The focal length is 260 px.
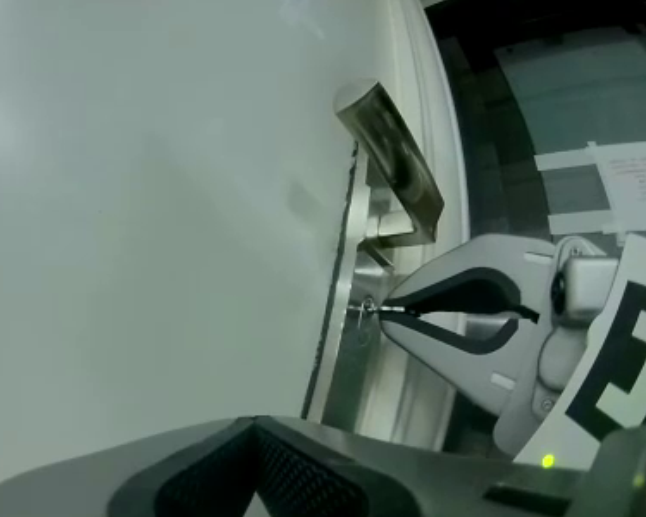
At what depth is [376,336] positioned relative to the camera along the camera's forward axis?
214 mm

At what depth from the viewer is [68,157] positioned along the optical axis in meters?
0.07

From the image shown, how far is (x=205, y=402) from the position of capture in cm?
10.5

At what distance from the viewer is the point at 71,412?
5.7 cm

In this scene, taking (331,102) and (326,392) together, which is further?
(331,102)

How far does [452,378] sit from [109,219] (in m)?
0.19

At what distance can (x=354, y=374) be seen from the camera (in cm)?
18.9

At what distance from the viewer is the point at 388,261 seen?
0.23 m

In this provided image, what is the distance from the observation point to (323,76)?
0.21 m

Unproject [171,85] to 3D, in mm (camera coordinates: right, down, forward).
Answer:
(-69, -90, 105)

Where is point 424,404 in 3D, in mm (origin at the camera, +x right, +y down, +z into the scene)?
(105, 137, 233)

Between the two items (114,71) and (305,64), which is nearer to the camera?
(114,71)

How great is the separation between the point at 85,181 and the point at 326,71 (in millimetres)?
224

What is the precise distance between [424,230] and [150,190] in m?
0.17

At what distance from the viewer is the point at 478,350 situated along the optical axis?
0.14 metres

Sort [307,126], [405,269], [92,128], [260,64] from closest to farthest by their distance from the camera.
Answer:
[92,128] → [260,64] → [307,126] → [405,269]

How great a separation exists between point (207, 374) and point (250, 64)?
0.623 feet

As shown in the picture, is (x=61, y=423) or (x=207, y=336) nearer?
(x=61, y=423)

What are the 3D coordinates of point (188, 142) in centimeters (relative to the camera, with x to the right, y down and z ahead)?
(-6.2, -5.9, 11.1)

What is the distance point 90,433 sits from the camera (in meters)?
0.06

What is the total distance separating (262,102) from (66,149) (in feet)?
0.39

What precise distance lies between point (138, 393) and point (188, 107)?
0.457 ft

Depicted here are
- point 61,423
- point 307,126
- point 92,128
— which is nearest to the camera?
point 61,423
